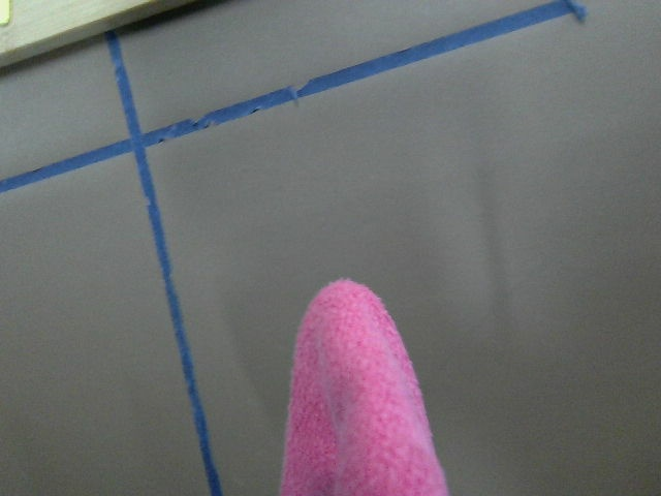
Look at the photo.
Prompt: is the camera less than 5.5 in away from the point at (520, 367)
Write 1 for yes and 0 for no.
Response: 0

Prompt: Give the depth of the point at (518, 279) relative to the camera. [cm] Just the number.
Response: 30.6

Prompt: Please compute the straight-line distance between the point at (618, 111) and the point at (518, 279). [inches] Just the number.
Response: 4.6

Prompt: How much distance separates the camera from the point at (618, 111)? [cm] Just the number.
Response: 28.7

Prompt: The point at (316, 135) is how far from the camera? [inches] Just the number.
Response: 12.9

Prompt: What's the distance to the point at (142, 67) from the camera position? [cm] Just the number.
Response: 35.1

